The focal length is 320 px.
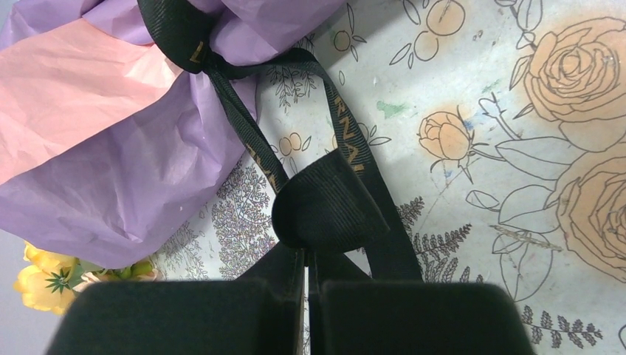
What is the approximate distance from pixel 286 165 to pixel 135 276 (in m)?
0.24

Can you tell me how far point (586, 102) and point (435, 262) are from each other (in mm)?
70

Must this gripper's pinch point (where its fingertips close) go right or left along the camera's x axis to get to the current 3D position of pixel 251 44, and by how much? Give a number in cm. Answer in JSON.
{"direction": "left", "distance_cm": 2.2}

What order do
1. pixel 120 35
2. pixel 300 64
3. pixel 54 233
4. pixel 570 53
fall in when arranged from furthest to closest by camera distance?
pixel 54 233 → pixel 120 35 → pixel 300 64 → pixel 570 53

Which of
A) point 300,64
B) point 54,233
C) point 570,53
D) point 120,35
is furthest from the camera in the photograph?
point 54,233

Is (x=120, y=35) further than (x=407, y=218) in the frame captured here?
Yes

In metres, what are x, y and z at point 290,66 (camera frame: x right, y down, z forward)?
(-0.011, -0.050, 0.141)

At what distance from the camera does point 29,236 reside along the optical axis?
0.18 metres

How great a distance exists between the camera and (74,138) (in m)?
0.14

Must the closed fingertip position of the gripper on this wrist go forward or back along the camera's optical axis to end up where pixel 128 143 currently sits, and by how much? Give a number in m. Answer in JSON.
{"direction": "forward", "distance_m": 0.027}

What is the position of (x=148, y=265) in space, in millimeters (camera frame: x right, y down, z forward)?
(-170, 86, 321)

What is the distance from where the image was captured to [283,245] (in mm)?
104

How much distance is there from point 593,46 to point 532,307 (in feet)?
0.26

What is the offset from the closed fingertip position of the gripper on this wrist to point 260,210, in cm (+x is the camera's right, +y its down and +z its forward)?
(-3.0, -0.1, 4.0)

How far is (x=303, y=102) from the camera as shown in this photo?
15.1cm

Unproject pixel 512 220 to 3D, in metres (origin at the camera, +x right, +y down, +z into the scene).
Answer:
(0.064, 0.013, 0.102)

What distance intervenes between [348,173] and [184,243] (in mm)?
226

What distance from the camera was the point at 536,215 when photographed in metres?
0.10

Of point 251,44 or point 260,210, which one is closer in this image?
point 251,44

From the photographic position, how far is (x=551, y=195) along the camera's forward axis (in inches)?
3.69

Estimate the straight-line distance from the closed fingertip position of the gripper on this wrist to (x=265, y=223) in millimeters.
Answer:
48

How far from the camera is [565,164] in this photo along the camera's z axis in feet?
0.30

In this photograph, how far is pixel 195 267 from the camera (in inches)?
10.33

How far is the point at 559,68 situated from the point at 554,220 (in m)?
0.04

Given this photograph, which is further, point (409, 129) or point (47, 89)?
point (47, 89)

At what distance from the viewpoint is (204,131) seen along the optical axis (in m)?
0.16

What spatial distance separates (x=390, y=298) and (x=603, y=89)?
91mm
